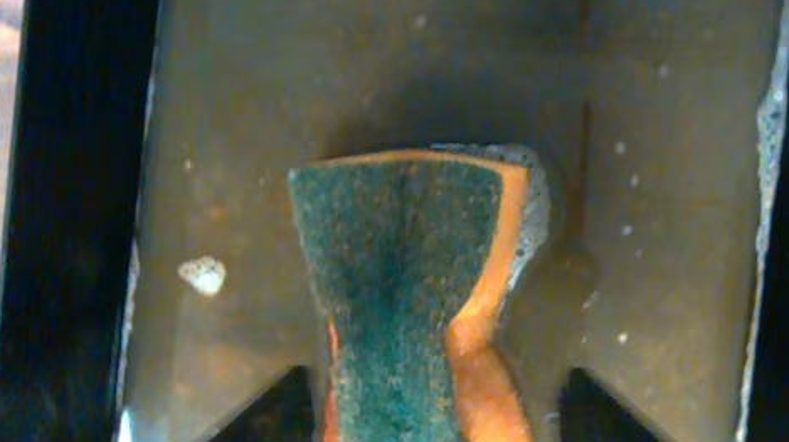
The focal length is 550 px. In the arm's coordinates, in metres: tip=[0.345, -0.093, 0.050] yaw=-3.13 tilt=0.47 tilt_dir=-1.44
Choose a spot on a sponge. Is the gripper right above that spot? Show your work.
Sponge: at (397, 269)
Spot straight below the gripper: (434, 381)
Offset right in the image: about -0.007 m
Offset up in the image: about 0.021 m
Image right, in the arm's axes = (cos(yaw), sin(yaw)) = (cos(-3.13), sin(-3.13)) = (-1.000, -0.012)
Image up, in the arm's axes = (-sin(yaw), cos(yaw)) = (0.012, -1.000)
Move = offset right * image right + offset up * image up = -0.007 * (-1.000, -0.012) + 0.021 * (0.012, -1.000) = (0.007, -0.021) m
New position = tip + move = (0.345, -0.093) + (0.007, -0.021) = (0.352, -0.114) m
Distance to move = sqrt(0.007^2 + (-0.021)^2) = 0.022 m
Lined up (within 0.02 m)? 0.022 >= 0.02, so no
